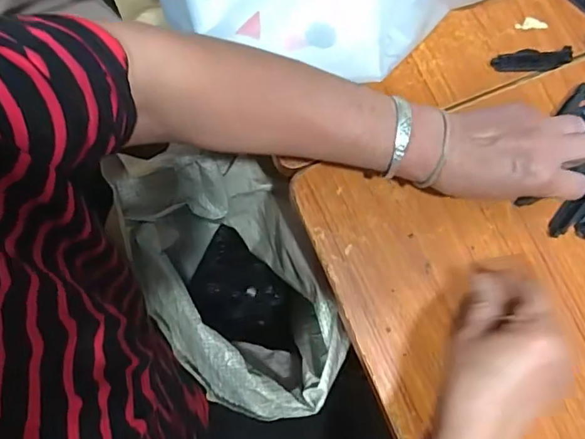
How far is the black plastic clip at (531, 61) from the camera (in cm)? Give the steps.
Edge pixels: (489, 63), (573, 57)
True span ≈ 7.9 cm
Span in pixels = √((573 - 489)² + (63 - 57)²) = 84 px
Focal length ≈ 490 px
Depth = focal length × true span / span in pixels = 490 × 7.9 / 84 = 46.1 cm
